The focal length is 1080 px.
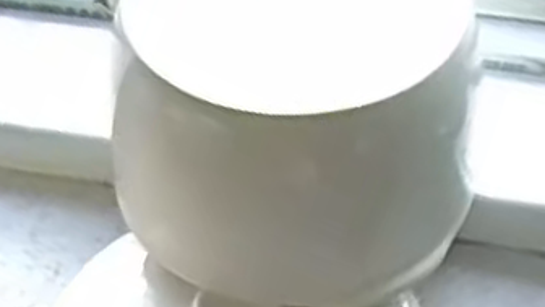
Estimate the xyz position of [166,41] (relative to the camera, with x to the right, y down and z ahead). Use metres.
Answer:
(-0.049, -0.051, 0.504)

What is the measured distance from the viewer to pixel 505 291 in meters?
0.58

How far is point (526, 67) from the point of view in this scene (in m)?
0.63

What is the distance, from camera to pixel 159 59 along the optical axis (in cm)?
50.0

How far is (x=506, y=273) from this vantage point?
0.59 meters

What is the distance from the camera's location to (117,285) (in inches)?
22.63

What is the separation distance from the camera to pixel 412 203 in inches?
20.56

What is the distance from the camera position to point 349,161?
20.01 inches

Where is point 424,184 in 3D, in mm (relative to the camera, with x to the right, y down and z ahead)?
(73, 15, 519)

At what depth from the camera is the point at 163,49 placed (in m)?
0.50

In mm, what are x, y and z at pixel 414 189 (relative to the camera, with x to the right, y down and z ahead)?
(68, 17, 520)

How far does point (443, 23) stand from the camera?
0.50m
